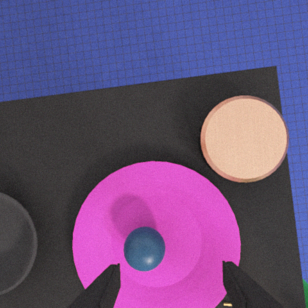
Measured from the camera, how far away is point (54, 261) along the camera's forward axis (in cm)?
28.0

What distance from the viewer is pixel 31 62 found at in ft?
3.83

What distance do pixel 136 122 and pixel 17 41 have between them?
1209 mm

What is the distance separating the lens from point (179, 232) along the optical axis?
0.26 metres

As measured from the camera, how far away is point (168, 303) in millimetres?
259

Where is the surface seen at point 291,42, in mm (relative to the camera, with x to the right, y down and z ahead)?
(621, -504, 1067)

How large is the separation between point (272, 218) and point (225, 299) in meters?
0.10

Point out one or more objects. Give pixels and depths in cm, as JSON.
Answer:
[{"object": "plate", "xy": [182, 224], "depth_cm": 26.4}, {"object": "ball", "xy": [144, 249], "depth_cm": 22.6}, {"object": "can", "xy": [244, 139], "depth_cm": 22.9}]

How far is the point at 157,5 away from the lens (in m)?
1.12

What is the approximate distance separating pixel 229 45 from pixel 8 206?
1106 mm

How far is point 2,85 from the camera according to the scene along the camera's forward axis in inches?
46.42

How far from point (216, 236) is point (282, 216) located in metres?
0.08

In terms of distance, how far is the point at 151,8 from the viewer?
1122 mm

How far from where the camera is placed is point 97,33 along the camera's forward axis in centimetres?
114.2

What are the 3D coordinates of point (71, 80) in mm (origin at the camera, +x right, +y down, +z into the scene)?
(-386, -342, 1151)
